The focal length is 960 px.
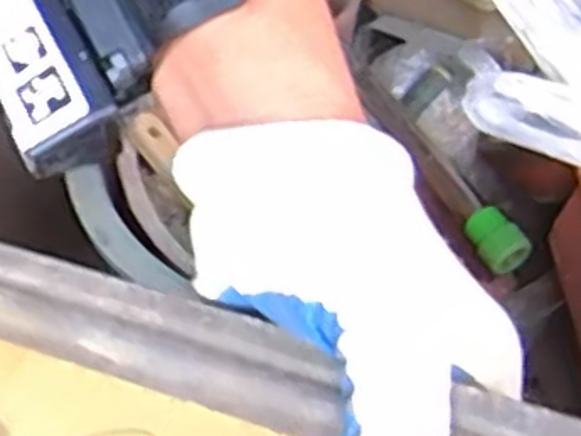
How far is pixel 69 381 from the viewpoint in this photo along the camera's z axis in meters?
0.285

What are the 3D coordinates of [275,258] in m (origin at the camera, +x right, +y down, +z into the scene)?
(-0.004, 0.012, 0.295)

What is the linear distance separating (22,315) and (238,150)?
3.19 inches

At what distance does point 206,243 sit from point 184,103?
0.044 m

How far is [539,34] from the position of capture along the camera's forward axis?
0.620 metres

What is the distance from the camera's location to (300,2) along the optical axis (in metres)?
0.284

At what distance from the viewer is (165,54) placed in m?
0.294

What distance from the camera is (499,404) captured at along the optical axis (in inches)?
10.22

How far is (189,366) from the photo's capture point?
0.280 m

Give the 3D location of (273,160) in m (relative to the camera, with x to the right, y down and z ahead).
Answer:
(-0.005, -0.017, 0.284)

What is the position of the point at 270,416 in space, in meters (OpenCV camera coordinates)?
(-0.005, 0.055, 0.270)

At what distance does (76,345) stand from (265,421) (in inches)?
2.44

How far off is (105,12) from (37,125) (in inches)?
1.59

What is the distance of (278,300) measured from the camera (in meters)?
0.266

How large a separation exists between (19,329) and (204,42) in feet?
0.332

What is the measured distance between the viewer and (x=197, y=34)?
0.283 metres

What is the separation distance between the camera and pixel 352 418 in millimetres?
243

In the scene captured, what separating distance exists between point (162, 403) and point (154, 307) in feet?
0.096
